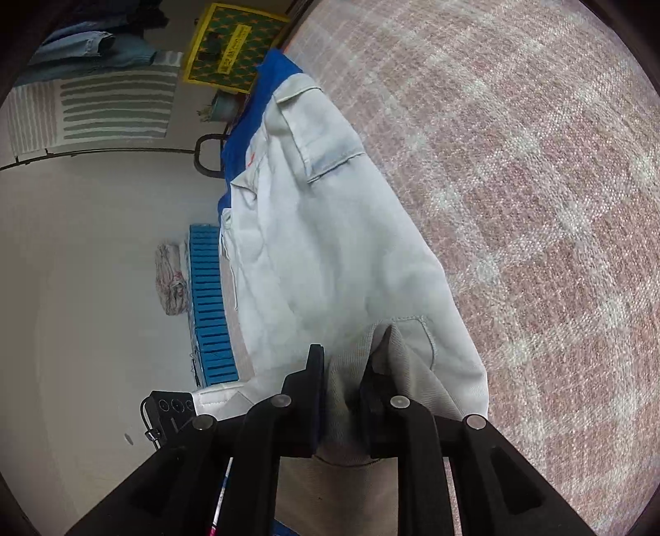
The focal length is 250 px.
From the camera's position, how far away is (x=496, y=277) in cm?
9.4

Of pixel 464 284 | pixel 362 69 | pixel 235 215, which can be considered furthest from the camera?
pixel 235 215

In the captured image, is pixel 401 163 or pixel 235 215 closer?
pixel 401 163

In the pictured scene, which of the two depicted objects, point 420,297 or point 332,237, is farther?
point 332,237

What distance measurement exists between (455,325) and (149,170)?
1893mm

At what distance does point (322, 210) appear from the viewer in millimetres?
168

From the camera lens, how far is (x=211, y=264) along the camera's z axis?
1951mm

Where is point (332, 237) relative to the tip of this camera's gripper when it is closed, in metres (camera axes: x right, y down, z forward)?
(-0.001, -0.068, 0.035)

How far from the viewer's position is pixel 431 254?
0.121 meters

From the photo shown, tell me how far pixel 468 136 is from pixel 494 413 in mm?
132

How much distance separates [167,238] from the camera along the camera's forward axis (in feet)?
6.443

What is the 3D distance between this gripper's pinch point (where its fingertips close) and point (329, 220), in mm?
88

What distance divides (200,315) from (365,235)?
1941 millimetres

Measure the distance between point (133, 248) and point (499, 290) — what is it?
8.598 ft

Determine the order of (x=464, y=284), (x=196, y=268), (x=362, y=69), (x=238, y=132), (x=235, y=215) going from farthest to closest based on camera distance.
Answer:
(x=196, y=268), (x=238, y=132), (x=235, y=215), (x=362, y=69), (x=464, y=284)

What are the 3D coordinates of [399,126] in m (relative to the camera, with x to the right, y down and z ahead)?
(0.038, -0.093, 0.123)

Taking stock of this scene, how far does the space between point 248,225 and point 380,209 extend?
0.569 ft

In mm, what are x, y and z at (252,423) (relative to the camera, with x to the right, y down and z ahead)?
(-23, 39, 62)

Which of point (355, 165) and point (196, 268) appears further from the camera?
point (196, 268)

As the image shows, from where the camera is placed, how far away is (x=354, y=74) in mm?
145

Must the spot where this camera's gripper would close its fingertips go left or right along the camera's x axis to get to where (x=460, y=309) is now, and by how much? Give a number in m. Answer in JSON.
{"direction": "right", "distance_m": 0.060}

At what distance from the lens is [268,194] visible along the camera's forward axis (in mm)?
225

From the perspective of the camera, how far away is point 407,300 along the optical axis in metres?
0.125

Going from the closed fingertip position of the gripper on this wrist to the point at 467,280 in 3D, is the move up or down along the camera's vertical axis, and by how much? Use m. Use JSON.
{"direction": "up", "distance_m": 0.039}

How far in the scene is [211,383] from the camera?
1.615m

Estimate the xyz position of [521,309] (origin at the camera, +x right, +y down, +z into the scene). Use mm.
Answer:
(79, 9, 85)

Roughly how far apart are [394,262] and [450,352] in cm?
5.4
